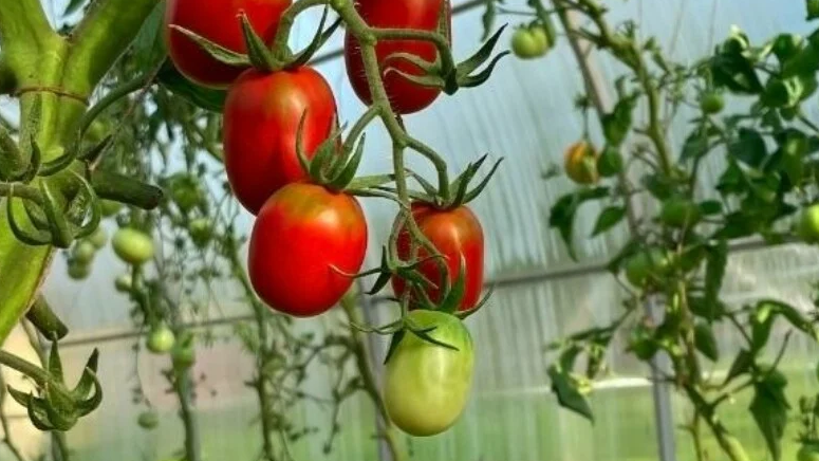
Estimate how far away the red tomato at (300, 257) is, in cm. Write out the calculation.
Edges: (307, 182), (307, 317)
Actual size ≈ 5.0 cm
Apparent size = 317 - 182 = 135 px
Focal length ≈ 1280 px
Depth = focal length × actual size / apparent size = 1280 × 5.0 / 135 = 47.4 cm
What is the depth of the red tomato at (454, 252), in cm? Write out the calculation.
Edges: (460, 205), (460, 312)
Actual size ≈ 4.0 cm
Apparent size = 312 - 205 = 107 px
Depth = focal length × actual size / apparent size = 1280 × 4.0 / 107 = 47.9 cm
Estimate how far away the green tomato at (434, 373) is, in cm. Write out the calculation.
Edges: (428, 309), (428, 437)
Actual size ≈ 4.9 cm
Apparent size = 437 - 309 = 128 px
Depth = focal length × actual size / apparent size = 1280 × 4.9 / 128 = 49.0 cm
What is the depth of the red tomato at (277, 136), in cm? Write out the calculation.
Edges: (255, 70), (255, 214)
Actual size ≈ 5.3 cm
Apparent size = 214 - 70 = 144 px
Depth = focal length × actual size / apparent size = 1280 × 5.3 / 144 = 47.1 cm
